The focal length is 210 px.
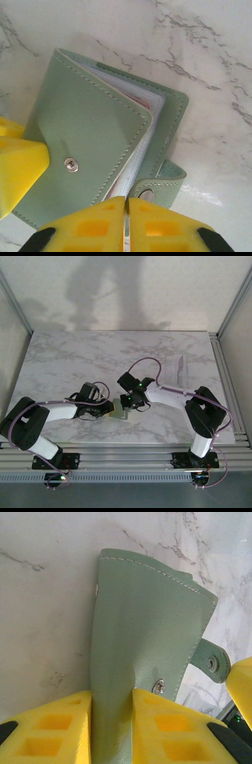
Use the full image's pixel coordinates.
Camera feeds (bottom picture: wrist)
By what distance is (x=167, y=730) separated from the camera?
7.3 centimetres

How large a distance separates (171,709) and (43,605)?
0.058 meters

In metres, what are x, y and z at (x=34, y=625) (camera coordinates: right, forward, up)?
(-0.032, 0.070, 0.005)

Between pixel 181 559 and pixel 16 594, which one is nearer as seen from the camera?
pixel 16 594

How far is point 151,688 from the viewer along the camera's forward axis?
0.098 metres

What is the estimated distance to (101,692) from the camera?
8.1 cm

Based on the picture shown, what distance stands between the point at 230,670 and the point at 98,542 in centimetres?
9.6

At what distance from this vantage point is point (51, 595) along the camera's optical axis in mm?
72

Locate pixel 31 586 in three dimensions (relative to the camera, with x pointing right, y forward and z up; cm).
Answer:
(-3.1, 6.6, 1.7)

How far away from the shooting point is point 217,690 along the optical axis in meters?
0.297

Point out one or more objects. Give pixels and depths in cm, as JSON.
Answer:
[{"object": "cover", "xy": [146, 627], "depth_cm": 8.2}]

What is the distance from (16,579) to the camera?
62mm

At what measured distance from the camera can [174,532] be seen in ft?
0.385

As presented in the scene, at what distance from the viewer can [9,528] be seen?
2.22 inches

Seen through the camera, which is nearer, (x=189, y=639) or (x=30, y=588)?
(x=30, y=588)

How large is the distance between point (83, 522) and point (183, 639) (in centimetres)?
6.8

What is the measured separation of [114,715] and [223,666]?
7.0 cm

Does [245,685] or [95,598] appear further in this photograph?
[245,685]
